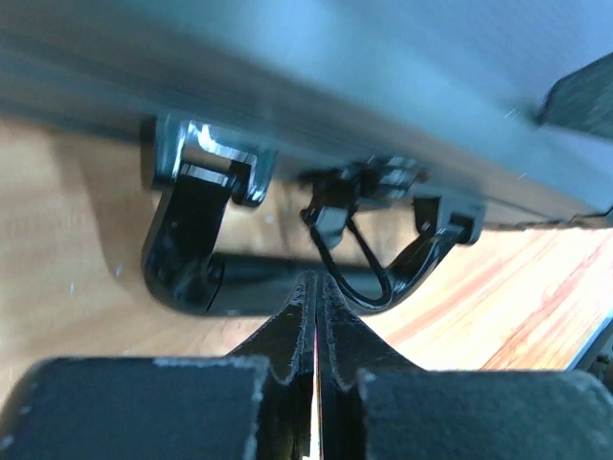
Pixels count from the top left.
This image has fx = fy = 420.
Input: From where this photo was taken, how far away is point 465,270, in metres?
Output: Roughly 0.273 m from the viewpoint.
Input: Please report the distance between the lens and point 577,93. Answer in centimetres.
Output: Close to 11.6 cm.
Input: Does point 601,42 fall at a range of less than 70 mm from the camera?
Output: no
